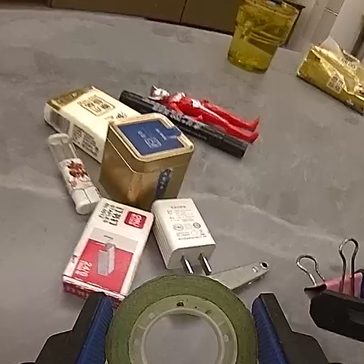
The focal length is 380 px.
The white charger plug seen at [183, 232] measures 3 centimetres across.
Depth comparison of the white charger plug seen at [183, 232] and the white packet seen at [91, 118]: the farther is the white packet.
